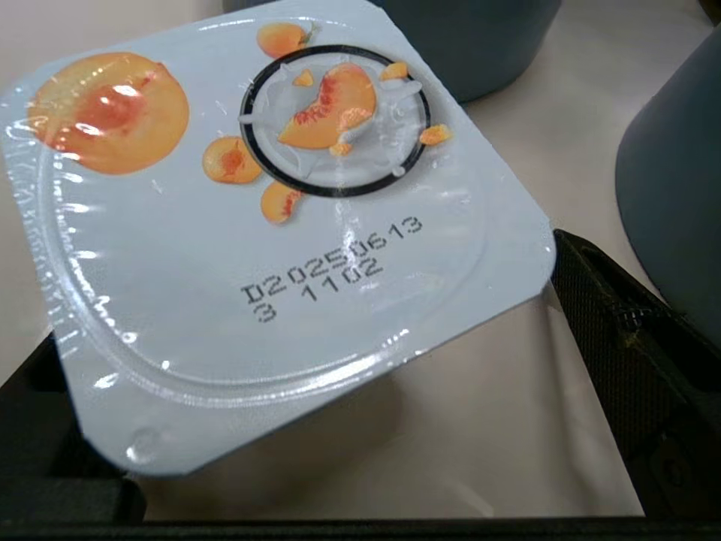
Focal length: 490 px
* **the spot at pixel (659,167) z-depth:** 14 cm
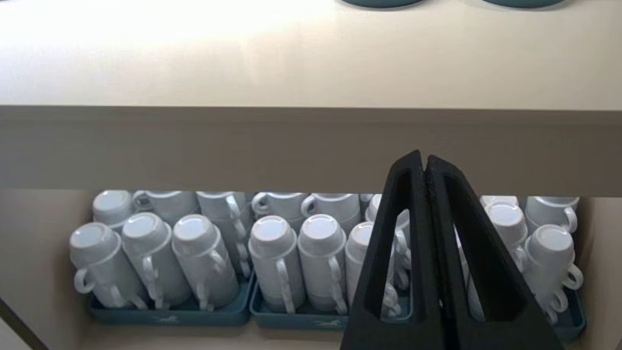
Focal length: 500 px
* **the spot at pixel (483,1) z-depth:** 55 cm
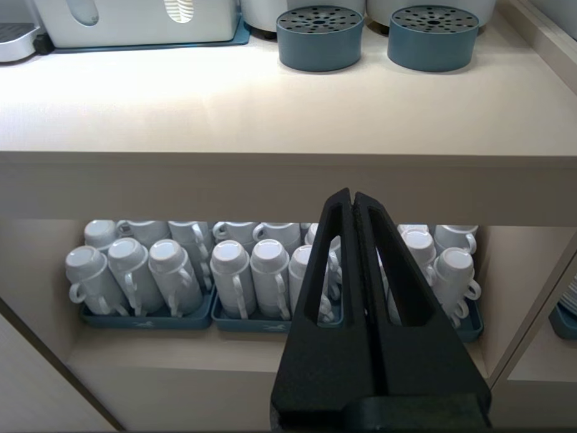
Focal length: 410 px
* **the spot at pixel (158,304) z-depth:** 85 cm
